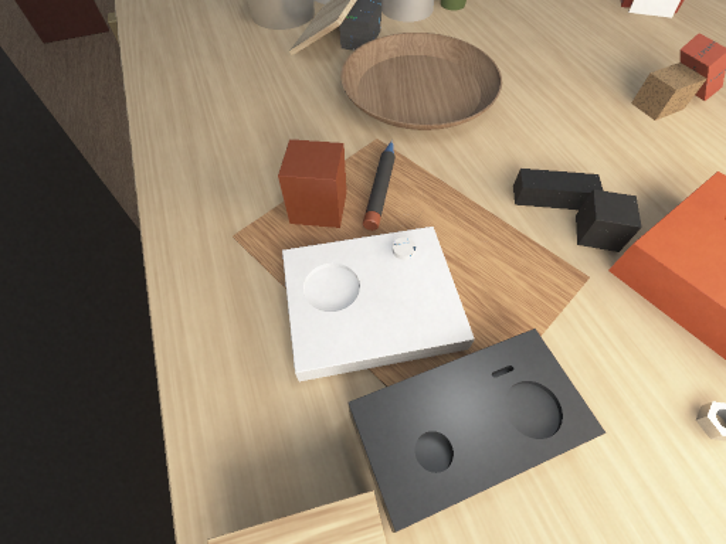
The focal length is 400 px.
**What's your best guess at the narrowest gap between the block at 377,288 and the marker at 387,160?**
2.1 cm

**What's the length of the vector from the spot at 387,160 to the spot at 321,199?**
11.1 cm

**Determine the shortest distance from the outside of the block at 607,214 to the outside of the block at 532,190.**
0.8 cm

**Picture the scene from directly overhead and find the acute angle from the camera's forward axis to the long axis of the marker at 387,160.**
12°

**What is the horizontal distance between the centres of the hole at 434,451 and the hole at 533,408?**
7.9 cm

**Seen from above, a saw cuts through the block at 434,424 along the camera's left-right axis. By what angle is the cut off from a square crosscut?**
69°

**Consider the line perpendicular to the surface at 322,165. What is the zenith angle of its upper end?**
0°

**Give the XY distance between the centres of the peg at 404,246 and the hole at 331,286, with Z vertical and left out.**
7.8 cm

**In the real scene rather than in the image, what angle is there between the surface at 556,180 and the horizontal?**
0°

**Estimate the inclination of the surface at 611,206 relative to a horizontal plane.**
0°

